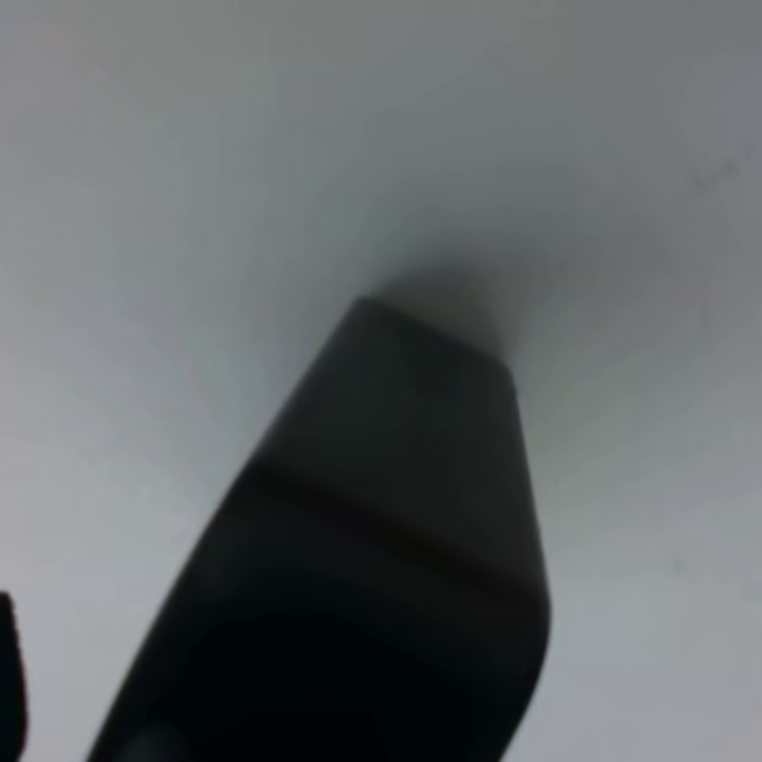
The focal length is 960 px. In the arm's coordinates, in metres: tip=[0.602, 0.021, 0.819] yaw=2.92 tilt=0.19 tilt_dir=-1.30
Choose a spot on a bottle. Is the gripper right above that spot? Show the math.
Bottle: pixel (386, 524)
Where the gripper would land: (393, 624)
Error right in the picture ≈ -0.001 m
Error up in the picture ≈ 0.022 m
Picture right, in the arm's axes = (cos(yaw), sin(yaw)) = (cos(2.92), sin(2.92)) = (-0.976, 0.220)
Picture up, in the arm's axes = (-sin(yaw), cos(yaw)) = (-0.220, -0.976)
Move = error right * picture right + error up * picture up = -0.001 * (-0.976, 0.220) + 0.022 * (-0.220, -0.976) = (-0.004, -0.022) m
New position = tip + move = (0.602, 0.021) + (-0.004, -0.022) = (0.598, -0.001) m
Length of the move = sqrt((-0.004)^2 + (-0.022)^2) = 0.022 m
Lined up (within 0.02 m)? 0.022 >= 0.02, so no
